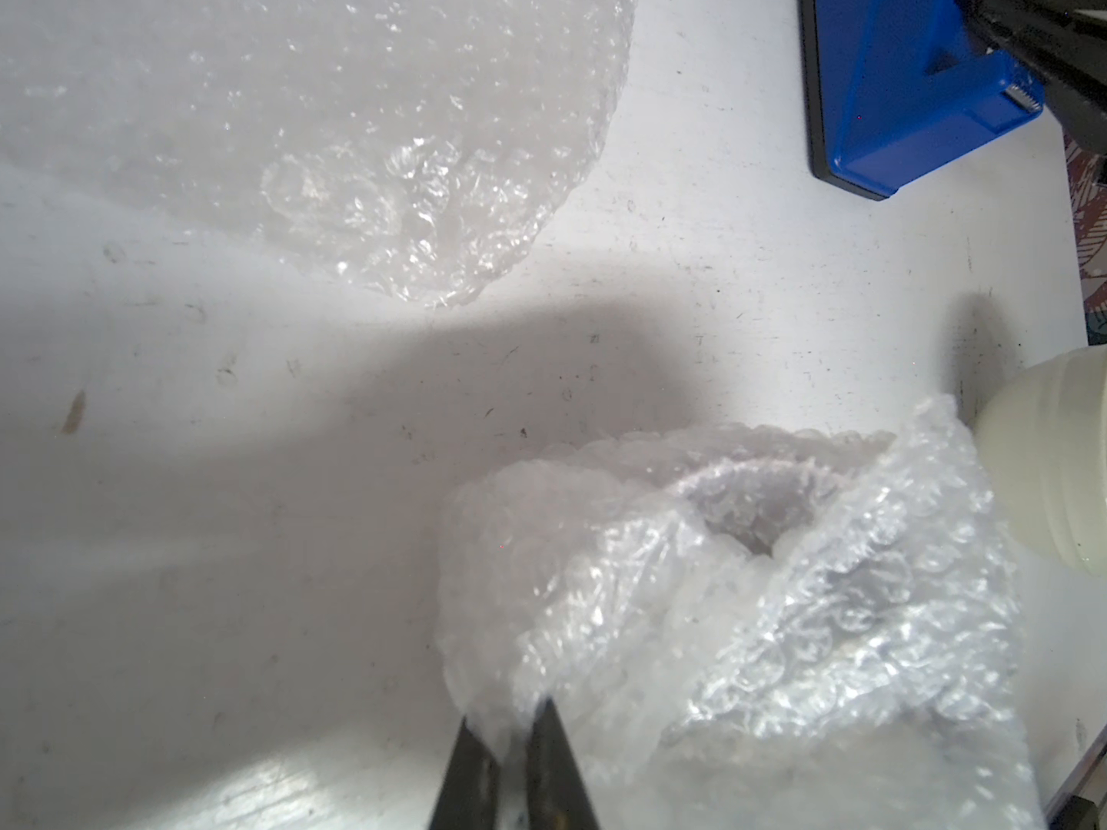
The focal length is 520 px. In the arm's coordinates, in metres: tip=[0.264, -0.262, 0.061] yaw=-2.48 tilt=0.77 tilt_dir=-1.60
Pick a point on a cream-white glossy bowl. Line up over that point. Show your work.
Cream-white glossy bowl: at (1071, 437)
Going straight down, the gripper lands at: (415, 651)
Gap right in the picture: about 0.306 m
Gap up in the picture: about 0.058 m
Picture right, in the arm's axes = (cos(yaw), sin(yaw)) = (cos(-2.48), sin(-2.48)) = (-0.789, -0.614)
Picture up, in the arm's axes = (-sin(yaw), cos(yaw)) = (0.614, -0.789)
Move = gap right * picture right + gap up * picture up = 0.306 * (-0.789, -0.614) + 0.058 * (0.614, -0.789) = (-0.206, -0.234) m
Goal = tip + move = (0.264, -0.262) + (-0.206, -0.234) = (0.058, -0.496) m
Distance to move = sqrt((-0.206)^2 + (-0.234)^2) = 0.312 m
Lined up before moving (within 0.02 m)? 0.312 >= 0.02, so no
